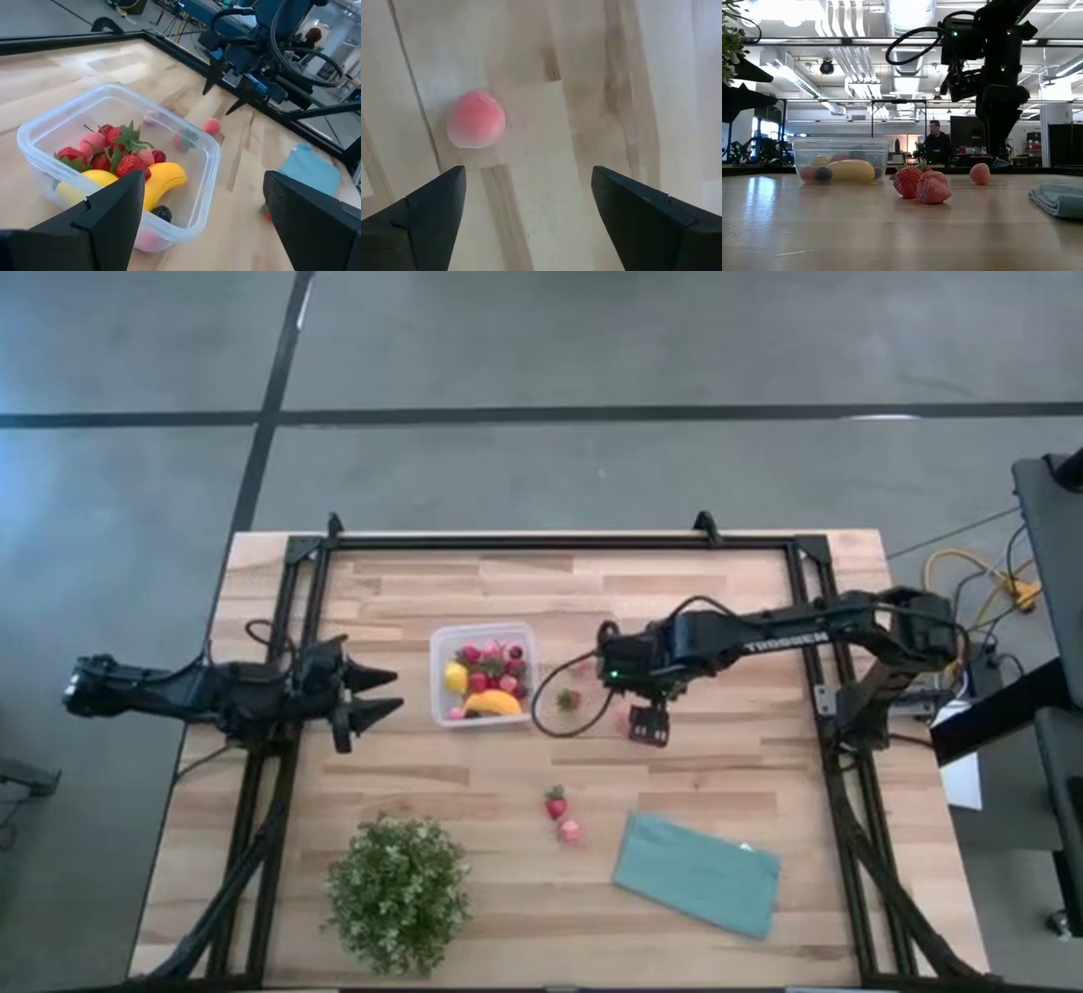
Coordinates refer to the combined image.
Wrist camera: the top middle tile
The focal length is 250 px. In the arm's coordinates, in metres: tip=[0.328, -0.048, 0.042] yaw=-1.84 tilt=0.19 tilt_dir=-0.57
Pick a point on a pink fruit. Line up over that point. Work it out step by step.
Pink fruit: pixel (476, 119)
Spot straight below the gripper: (524, 150)
Error right in the image ~ -0.029 m
Error up in the image ~ 0.021 m
Image right, in the arm's axes = (cos(yaw), sin(yaw)) = (cos(-1.84), sin(-1.84)) = (-0.266, -0.964)
Image up, in the arm's axes = (-sin(yaw), cos(yaw)) = (0.964, -0.266)
Move = error right * image right + error up * image up = -0.029 * (-0.266, -0.964) + 0.021 * (0.964, -0.266) = (0.028, 0.022) m
Goal = tip + move = (0.328, -0.048) + (0.028, 0.022) = (0.356, -0.026) m
Length of the move = sqrt(0.028**2 + 0.022**2) = 0.036 m
Lined up to begin with (within 0.02 m)? 0.036 >= 0.02, so no
